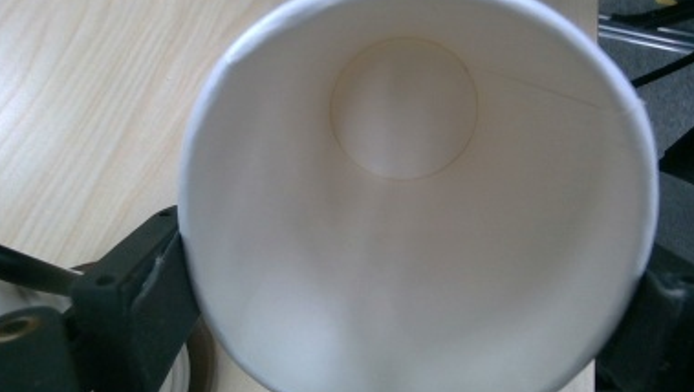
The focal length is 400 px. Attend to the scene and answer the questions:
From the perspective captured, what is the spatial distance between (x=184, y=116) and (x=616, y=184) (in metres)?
0.24

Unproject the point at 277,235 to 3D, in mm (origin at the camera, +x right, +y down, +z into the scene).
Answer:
(-17, 10, 97)

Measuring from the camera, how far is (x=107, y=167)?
23.2cm

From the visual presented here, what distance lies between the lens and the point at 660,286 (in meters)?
0.06

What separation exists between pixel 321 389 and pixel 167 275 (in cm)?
4.0

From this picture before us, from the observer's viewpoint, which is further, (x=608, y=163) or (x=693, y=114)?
(x=693, y=114)

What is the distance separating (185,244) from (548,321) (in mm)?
74

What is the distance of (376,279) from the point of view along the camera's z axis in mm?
103

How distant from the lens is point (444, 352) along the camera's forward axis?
0.09 meters

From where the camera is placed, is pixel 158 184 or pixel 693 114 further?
pixel 693 114

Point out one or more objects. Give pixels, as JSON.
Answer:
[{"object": "cup", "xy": [414, 202]}]

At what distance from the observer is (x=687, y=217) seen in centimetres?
33.4

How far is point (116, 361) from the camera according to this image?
0.06 metres

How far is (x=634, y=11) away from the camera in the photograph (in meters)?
1.16

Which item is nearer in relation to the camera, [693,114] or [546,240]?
[546,240]

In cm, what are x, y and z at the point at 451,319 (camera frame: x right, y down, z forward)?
(2.4, 2.9, 9.3)

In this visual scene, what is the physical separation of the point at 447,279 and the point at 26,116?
0.27 meters

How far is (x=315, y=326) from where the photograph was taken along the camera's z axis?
0.09m
